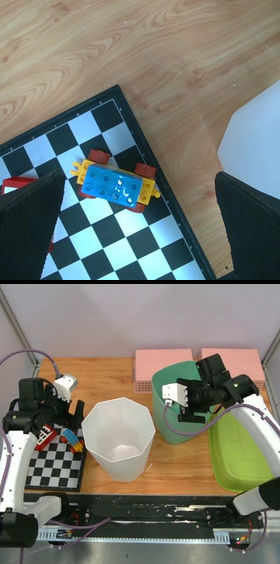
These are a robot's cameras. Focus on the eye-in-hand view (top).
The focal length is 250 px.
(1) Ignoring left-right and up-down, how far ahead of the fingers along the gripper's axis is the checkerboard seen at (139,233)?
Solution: About 45mm.
